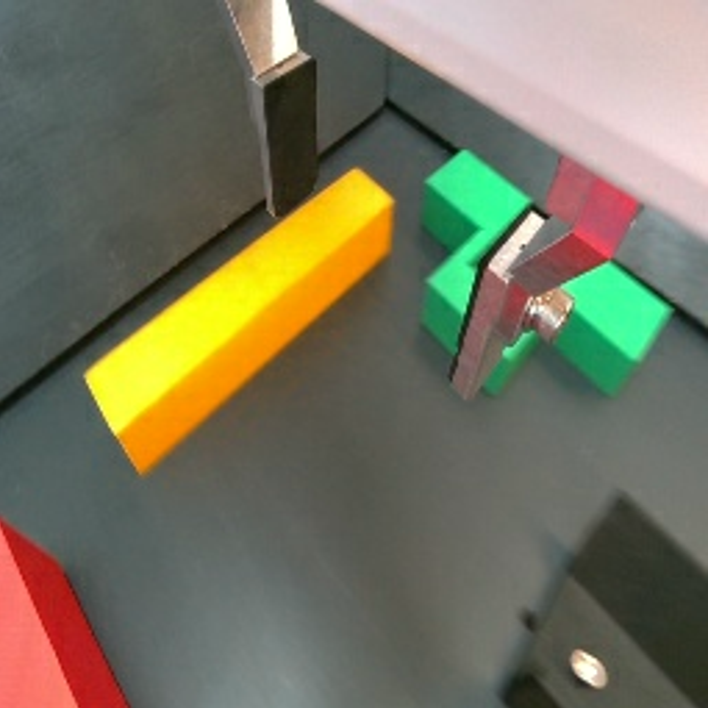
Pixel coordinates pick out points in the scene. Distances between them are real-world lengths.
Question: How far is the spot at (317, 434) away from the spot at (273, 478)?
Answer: 32 millimeters

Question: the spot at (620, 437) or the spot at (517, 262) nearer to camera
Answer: The spot at (517, 262)

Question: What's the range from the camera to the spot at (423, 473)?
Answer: 246 millimeters

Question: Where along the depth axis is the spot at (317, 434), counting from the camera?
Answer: 254 millimeters

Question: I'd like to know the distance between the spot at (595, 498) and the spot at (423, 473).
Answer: 96 millimeters

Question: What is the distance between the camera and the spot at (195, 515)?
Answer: 230 millimeters

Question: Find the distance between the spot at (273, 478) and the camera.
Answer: 240 millimeters

